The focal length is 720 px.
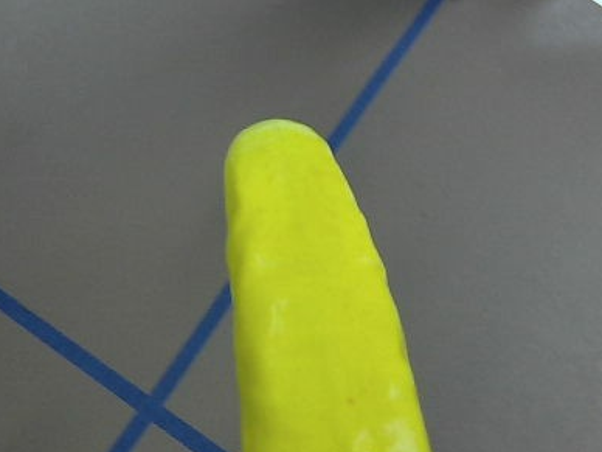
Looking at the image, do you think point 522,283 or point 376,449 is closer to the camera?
point 376,449

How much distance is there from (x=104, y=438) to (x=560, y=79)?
0.409 metres

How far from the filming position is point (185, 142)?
0.494m

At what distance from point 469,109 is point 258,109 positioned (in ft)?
0.508

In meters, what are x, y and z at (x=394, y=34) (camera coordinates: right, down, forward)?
(0.074, -0.150, 0.558)

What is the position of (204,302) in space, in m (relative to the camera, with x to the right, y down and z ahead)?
(-0.059, 0.046, 0.436)

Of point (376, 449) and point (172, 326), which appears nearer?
point (376, 449)

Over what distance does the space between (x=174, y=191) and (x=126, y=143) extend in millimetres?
52

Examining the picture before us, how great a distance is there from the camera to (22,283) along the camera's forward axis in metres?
0.433

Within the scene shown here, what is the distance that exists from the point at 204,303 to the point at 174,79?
18.0cm

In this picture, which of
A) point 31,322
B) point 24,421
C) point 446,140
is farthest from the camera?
point 446,140

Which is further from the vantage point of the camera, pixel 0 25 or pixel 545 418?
pixel 0 25

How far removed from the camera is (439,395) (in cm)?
41.8

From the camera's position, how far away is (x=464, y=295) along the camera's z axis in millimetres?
451

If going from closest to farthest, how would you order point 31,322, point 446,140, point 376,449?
1. point 376,449
2. point 31,322
3. point 446,140

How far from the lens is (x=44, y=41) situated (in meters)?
0.532

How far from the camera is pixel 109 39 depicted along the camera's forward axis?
537 millimetres

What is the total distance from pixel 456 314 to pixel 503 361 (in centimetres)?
3.8

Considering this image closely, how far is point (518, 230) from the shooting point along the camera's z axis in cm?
47.7

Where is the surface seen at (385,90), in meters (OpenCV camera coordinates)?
(0.063, -0.101, 0.529)

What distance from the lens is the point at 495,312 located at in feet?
1.464

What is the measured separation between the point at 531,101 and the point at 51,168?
347 millimetres

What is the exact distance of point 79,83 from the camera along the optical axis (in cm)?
51.4
